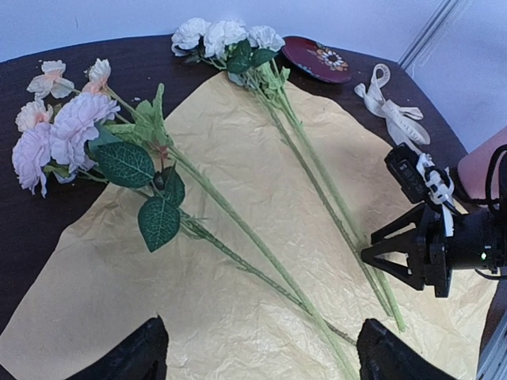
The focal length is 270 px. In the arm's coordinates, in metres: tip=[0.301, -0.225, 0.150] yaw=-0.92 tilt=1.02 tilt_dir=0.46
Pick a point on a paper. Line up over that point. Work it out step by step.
Paper: at (101, 284)
Where the gripper would land: (216, 341)
Gap right in the image ≈ -0.104 m
Gap up in the image ≈ 0.034 m
Image right, in the arm's axes = (cos(yaw), sin(yaw)) = (cos(-0.92), sin(-0.92)) = (0.606, -0.796)
Image up, in the arm's axes = (-sin(yaw), cos(yaw)) = (0.796, 0.606)
Move = gap right × image right + gap up × image up = -0.104 × (0.606, -0.796) + 0.034 × (0.796, 0.606) = (-0.036, 0.103) m
Target = tip + move = (0.301, -0.225) + (-0.036, 0.103) = (0.265, -0.122) m
Distance to move = √((-0.036)² + 0.103²) = 0.109 m
Lined up before moving (within 0.02 m)? 0.109 ≥ 0.02, so no
